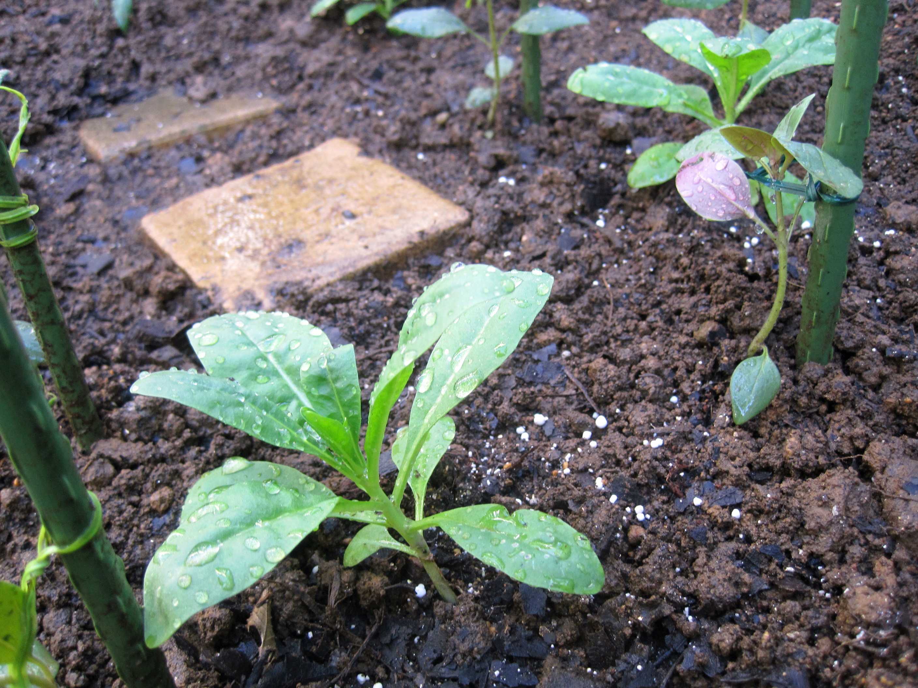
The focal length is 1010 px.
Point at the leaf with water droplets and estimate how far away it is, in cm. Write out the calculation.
Pixel: (435, 323)
Opposite edges: (363, 450), (497, 270)
Span in pixels = √((497 − 363)² + (450 − 270)²) = 224 px
Physical span ≈ 7.7 cm
Depth = focal length × physical span ÷ span in pixels = 1010 × 7.7 ÷ 224 = 34.7 cm
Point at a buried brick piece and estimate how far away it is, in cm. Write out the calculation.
Pixel: (300, 224)
Opposite edges: (160, 246), (460, 207)
Span in pixels = √((460 − 160)² + (246 − 207)²) = 303 px
Physical span ≈ 16.4 cm
Depth = focal length × physical span ÷ span in pixels = 1010 × 16.4 ÷ 303 = 54.7 cm
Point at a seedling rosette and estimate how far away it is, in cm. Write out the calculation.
Pixel: (326, 425)
Opposite edges: (153, 557), (542, 304)
Span in pixels = √((542 − 153)² + (557 − 304)²) = 464 px
Physical span ≈ 15.9 cm
Depth = focal length × physical span ÷ span in pixels = 1010 × 15.9 ÷ 464 = 34.6 cm
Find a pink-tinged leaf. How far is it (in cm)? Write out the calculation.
Pixel: (714, 187)
Opposite edges: (682, 163), (754, 216)
Span in pixels = √((754 − 682)² + (216 − 163)²) = 89 px
Physical span ≈ 3.5 cm
Depth = focal length × physical span ÷ span in pixels = 1010 × 3.5 ÷ 89 = 39.7 cm
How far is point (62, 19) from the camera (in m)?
0.732
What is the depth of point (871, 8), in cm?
34.1
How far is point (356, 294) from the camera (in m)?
0.493
